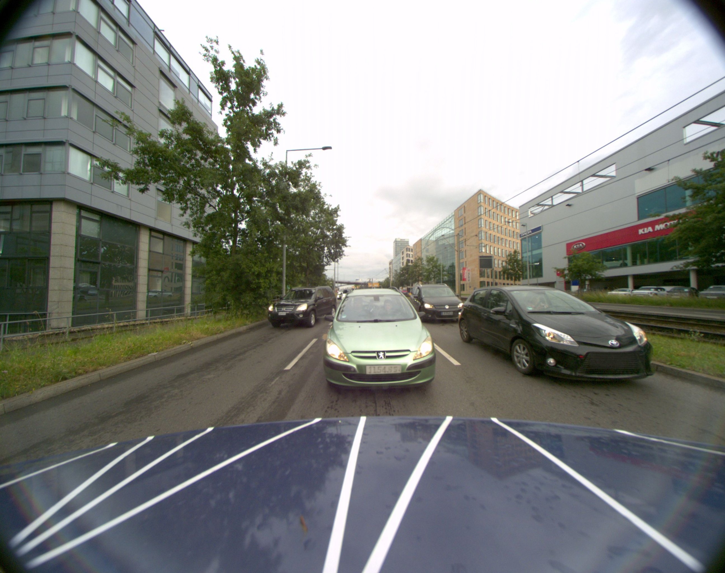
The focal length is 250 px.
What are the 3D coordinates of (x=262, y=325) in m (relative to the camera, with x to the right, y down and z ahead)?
(-4.65, 1.65, 11.69)

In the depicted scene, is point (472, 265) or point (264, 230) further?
point (472, 265)

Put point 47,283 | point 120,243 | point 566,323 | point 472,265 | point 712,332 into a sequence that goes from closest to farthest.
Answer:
point 566,323
point 712,332
point 47,283
point 120,243
point 472,265

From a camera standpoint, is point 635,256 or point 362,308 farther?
point 635,256

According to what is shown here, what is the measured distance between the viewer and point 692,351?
534 cm

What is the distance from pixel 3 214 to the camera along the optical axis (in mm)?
15421

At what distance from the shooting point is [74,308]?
1581cm

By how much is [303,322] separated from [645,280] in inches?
2274

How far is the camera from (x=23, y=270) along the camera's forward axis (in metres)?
18.6

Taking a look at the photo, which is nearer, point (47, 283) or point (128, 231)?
point (47, 283)

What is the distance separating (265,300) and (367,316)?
25.3 feet

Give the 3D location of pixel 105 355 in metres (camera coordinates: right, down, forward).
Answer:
(-5.88, 1.50, 5.78)

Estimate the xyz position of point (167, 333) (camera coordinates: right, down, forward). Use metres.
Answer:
(-7.54, 1.69, 9.79)

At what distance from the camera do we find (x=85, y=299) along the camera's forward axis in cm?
1644

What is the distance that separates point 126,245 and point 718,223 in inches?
1583

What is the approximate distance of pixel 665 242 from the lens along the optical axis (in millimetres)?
19307

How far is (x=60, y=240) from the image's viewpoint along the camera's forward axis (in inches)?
594

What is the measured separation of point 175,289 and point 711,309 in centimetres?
4212

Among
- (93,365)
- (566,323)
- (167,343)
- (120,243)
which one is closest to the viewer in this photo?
(566,323)

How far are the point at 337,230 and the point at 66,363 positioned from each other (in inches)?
944

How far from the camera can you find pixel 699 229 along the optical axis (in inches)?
667

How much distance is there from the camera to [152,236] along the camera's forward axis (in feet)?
70.1

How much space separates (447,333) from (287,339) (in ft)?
18.0
